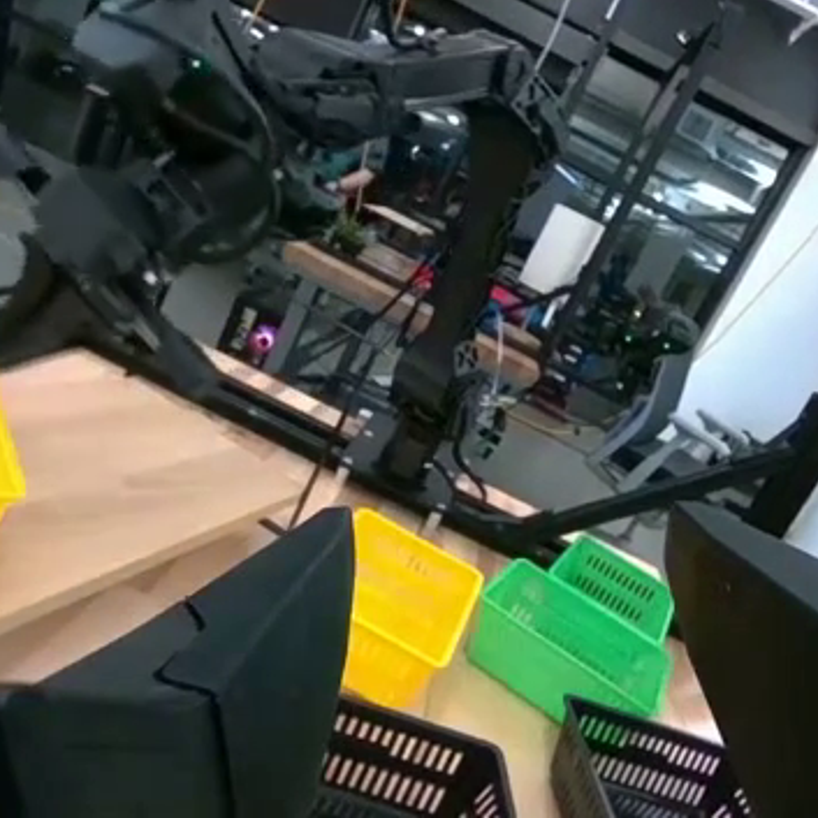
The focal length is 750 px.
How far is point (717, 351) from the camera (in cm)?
377.5
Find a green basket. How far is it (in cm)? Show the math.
Position in the image: (559, 663)
Edges: (483, 602), (653, 710)
Size in the image = sqrt((653 - 483)**2 + (710 - 602)**2) = 201 px
Actual size ~ 15.3 cm
Depth = focal length * actual size / size in the image = 750 * 15.3 / 201 = 57.1 cm
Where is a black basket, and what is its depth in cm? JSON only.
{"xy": [636, 770], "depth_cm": 51.8}
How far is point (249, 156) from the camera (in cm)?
41.3
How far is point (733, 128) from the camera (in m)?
3.851
